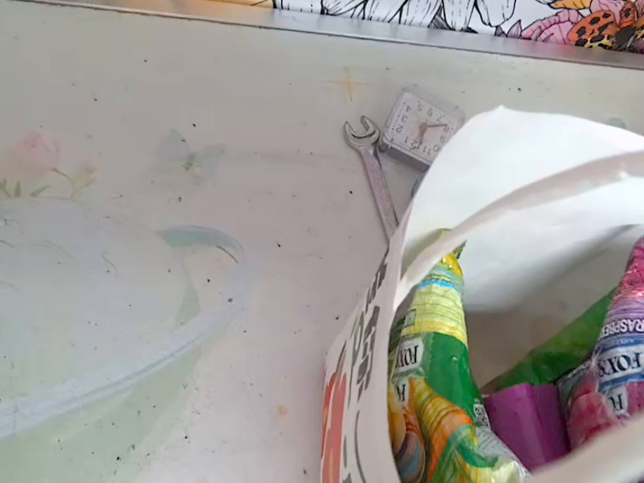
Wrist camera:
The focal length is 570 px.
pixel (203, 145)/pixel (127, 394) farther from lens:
Pixel (203, 145)
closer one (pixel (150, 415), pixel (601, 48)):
Pixel (150, 415)
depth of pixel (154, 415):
38 cm
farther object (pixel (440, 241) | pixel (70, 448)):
Pixel (70, 448)
